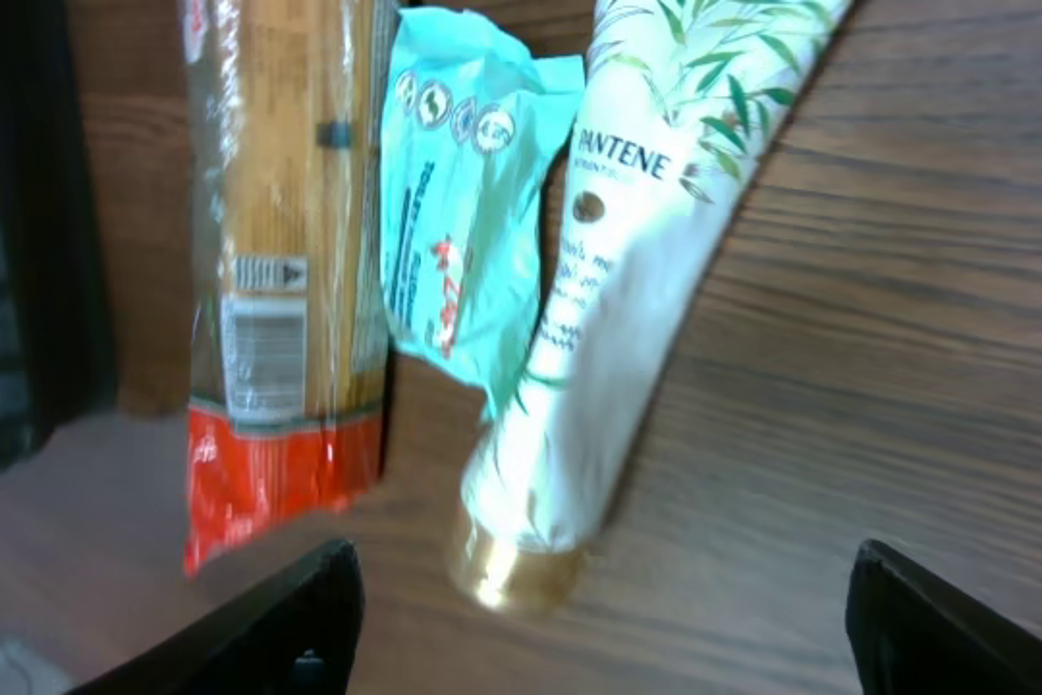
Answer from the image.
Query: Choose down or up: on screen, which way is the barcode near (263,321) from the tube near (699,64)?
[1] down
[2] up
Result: 1
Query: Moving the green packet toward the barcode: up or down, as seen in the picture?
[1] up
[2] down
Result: 2
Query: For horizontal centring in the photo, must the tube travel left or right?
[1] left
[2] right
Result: 1
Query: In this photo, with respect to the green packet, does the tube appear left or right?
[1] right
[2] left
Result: 1
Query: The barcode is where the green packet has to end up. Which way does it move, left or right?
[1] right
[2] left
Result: 2
